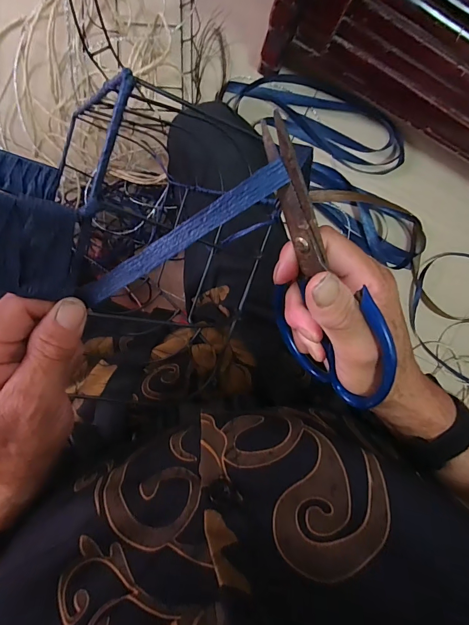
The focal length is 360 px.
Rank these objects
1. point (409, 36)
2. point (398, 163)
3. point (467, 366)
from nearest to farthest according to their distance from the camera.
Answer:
point (409, 36)
point (398, 163)
point (467, 366)

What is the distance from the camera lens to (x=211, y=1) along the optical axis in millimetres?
797

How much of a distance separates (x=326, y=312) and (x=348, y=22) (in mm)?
642

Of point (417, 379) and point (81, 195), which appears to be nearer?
point (417, 379)

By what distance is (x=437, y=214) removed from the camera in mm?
884

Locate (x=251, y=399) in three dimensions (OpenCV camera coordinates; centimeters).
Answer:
(1.4, 7.1, 29.4)

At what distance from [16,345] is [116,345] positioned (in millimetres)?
244

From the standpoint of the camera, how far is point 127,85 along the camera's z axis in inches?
7.24

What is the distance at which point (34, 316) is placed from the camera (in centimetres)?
20.3

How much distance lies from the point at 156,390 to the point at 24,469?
0.118 m

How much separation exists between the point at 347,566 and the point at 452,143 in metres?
0.821

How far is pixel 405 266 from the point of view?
0.899 m

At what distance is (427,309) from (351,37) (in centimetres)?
62.8

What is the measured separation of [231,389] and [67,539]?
0.152 metres

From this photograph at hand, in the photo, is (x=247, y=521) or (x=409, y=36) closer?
(x=247, y=521)

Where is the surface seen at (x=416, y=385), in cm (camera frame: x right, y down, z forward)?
(11.5, 4.6, 22.7)

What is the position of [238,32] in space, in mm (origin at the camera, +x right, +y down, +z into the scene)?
(10, -645, 824)

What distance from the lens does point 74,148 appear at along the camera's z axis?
2.490 feet

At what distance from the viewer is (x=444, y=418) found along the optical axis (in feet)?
0.774

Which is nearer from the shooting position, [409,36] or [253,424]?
[253,424]

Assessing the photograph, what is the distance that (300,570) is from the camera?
0.503 ft

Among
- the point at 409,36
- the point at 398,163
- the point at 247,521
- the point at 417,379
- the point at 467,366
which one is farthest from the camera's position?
the point at 467,366

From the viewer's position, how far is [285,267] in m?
0.215
